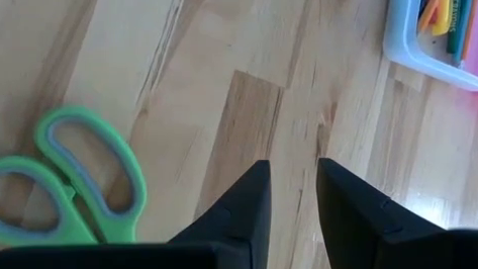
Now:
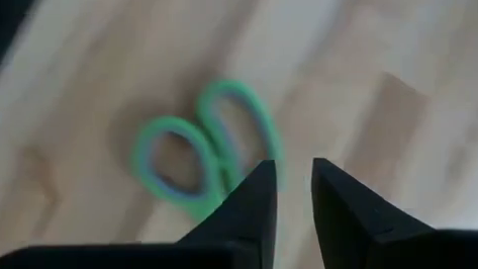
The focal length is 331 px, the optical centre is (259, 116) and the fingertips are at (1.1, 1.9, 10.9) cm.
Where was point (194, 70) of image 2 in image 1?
[25, 100]
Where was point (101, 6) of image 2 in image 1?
out of view
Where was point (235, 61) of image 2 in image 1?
[73, 84]
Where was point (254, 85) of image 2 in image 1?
[99, 107]
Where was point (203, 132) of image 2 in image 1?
[47, 165]
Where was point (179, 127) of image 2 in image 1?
[17, 166]
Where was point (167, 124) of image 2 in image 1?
[1, 165]
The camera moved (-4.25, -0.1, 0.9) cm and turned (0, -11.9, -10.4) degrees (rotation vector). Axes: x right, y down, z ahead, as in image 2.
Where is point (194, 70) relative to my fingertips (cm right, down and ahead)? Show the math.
Match in image 1: (25, 100)
Lens distortion: small
Without the rotation = (25, 100) rotated by (0, 11.9, 10.4) degrees = (121, 70)
Disparity in x = 121 - 194 = -73 px
Pixels from centre = 121 - 259 = -138 px
Depth = (focal length * move right - pixels from centre * move ahead) / disparity = (331 * (-4.25) - (-138) * 0.9) / (-73) = (-1406.75 - (-124.2)) / (-73) = -1282.55 / (-73) = 17.6 cm
Right of the camera = (x - centre x) * depth / focal length = (194 - 259) * 17.6 / 331 = -3.5 cm
Down from the camera = (y - centre y) * depth / focal length = (70 - 116) * 17.6 / 331 = -2.4 cm
Offset = (right, down, depth) - fingertips = (-3.5, -2.4, 17.6) - (1.1, 1.9, 10.9) = (-4.6, -4.3, 6.7) cm
Would closing now pinch that exact spot? no
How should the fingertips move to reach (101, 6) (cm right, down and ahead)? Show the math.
Match in image 1: out of view, so can't triangulate
Depth: about 15.9 cm
Right of the camera: about -7.7 cm
Down from the camera: about -5.4 cm
Offset = (right, down, depth) - fingertips = (-7.7, -5.4, 15.9) - (1.1, 1.9, 10.9) = (-8.8, -7.3, 5.0) cm
Would closing now pinch that exact spot? no
